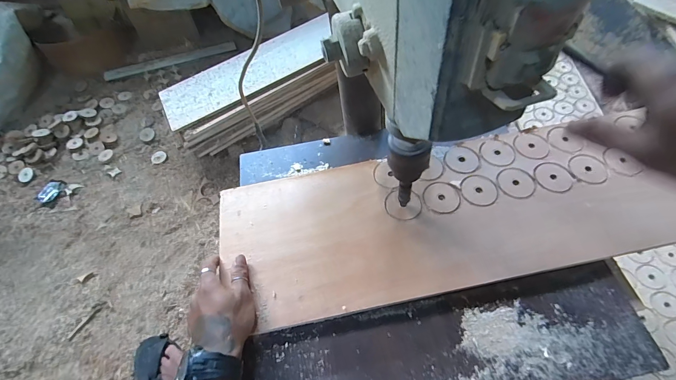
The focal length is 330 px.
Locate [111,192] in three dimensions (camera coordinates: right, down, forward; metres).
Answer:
(-0.791, 0.010, 1.140)

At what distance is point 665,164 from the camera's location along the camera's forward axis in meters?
0.20

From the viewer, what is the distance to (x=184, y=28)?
4.939ft

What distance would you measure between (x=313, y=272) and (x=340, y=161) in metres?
0.21

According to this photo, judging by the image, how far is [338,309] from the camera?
42.0cm

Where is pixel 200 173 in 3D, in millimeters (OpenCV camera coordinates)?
(-489, -58, 1161)

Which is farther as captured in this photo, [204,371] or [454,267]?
[454,267]

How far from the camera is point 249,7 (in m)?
1.51

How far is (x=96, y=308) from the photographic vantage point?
90.7 cm

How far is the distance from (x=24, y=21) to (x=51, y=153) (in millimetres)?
602

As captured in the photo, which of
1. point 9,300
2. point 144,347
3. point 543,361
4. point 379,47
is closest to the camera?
point 379,47

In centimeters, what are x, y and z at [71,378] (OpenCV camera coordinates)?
(-67.2, 47.7, 82.5)

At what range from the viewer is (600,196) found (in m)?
0.48

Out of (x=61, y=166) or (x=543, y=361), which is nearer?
(x=543, y=361)

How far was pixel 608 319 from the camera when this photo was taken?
405 millimetres

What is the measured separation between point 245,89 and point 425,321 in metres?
0.95

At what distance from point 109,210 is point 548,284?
1.23 m

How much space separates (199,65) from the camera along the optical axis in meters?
1.49

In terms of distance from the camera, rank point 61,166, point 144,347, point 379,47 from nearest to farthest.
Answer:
point 379,47 → point 144,347 → point 61,166

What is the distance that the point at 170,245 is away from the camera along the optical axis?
1.00 metres

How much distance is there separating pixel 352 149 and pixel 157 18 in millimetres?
1376

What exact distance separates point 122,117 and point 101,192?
0.36 m
